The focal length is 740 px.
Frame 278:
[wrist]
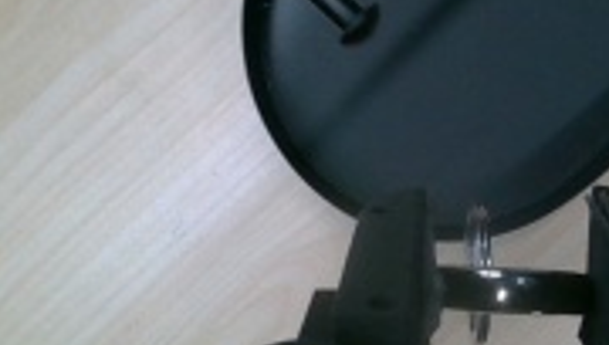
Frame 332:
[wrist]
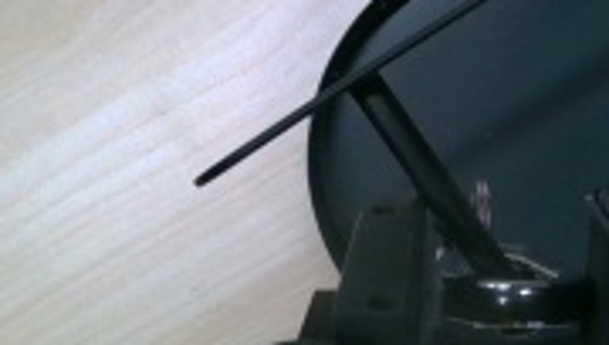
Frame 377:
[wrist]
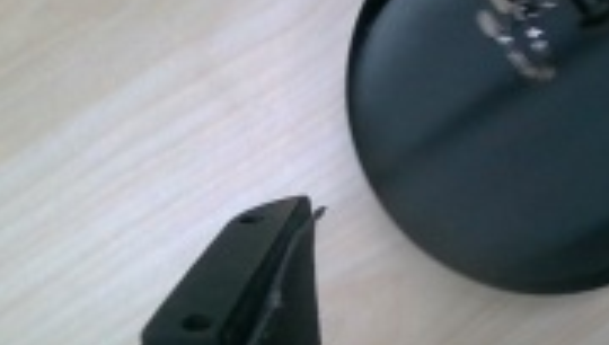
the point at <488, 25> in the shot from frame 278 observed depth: 290 mm
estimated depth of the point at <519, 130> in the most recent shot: 289 mm
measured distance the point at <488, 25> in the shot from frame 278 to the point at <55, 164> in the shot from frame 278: 186 mm
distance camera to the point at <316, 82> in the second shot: 281 mm
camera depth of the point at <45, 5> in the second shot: 293 mm
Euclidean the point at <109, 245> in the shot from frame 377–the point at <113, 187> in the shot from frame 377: 23 mm
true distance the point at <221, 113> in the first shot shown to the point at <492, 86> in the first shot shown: 111 mm
